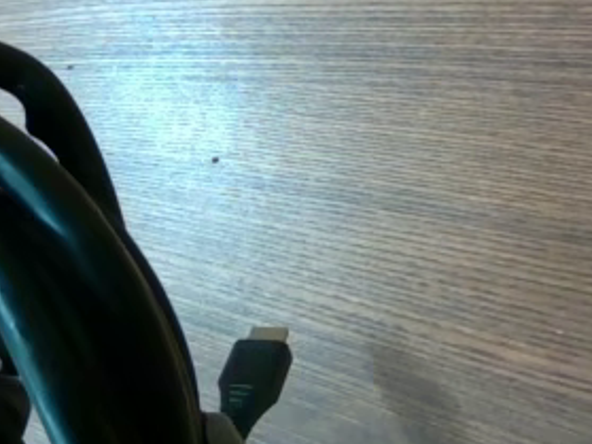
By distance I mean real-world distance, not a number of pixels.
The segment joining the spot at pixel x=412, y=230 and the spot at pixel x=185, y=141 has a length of 115 mm.
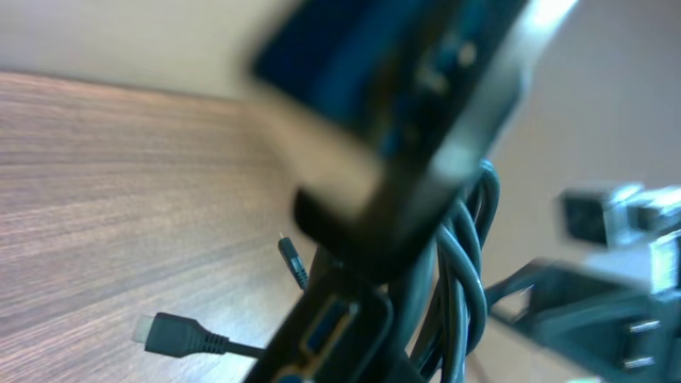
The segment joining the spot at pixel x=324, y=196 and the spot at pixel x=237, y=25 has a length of 405 mm.
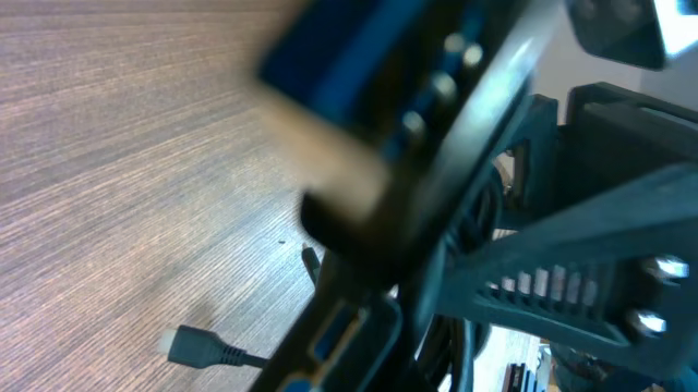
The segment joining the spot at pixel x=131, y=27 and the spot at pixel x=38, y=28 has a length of 71 mm.
